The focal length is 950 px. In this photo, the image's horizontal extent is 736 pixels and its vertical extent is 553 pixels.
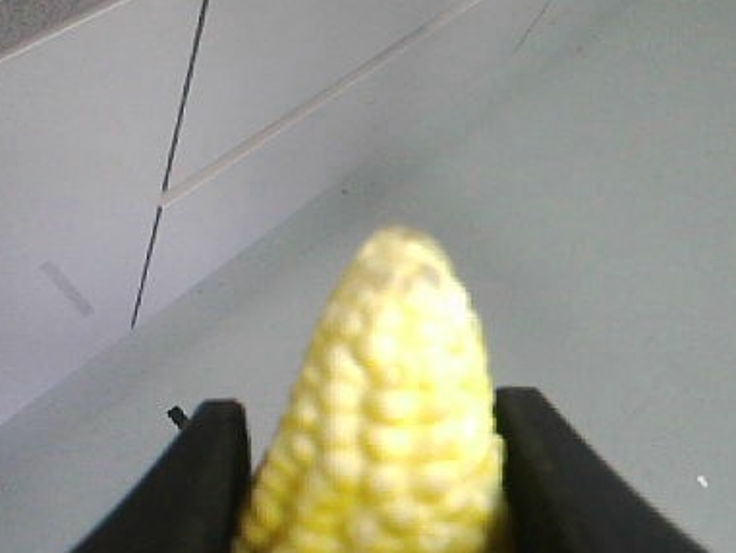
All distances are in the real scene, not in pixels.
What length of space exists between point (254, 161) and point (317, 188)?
0.32 metres

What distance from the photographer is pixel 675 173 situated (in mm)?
1730

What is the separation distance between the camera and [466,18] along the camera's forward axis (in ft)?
3.79

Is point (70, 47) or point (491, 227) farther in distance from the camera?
point (491, 227)

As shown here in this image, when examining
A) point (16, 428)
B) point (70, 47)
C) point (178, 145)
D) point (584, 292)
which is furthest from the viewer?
point (584, 292)

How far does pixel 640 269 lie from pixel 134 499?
158.8 centimetres

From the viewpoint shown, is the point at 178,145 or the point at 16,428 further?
the point at 16,428

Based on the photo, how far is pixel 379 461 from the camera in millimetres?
90

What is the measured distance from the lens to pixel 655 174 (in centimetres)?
171.4

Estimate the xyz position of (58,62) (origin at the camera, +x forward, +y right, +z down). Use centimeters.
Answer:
(56.0, -18.2, -12.7)

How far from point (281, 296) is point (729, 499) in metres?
0.73

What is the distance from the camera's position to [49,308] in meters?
0.89

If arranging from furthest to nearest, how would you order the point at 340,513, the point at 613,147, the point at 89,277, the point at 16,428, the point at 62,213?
the point at 613,147 → the point at 16,428 → the point at 89,277 → the point at 62,213 → the point at 340,513

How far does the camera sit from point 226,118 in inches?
32.86

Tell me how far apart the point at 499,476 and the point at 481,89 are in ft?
5.34

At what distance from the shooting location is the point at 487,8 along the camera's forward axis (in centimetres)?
119.2

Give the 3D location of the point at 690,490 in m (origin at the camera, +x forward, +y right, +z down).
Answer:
(1.451, 0.479, 0.315)

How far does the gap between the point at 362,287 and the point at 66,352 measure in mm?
999

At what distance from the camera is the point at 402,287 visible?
0.310 feet

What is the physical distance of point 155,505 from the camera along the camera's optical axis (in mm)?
90

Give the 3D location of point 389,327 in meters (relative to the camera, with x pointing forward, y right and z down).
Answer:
(0.093, 0.002, 0.005)

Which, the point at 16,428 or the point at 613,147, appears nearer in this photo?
the point at 16,428

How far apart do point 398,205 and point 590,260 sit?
338mm
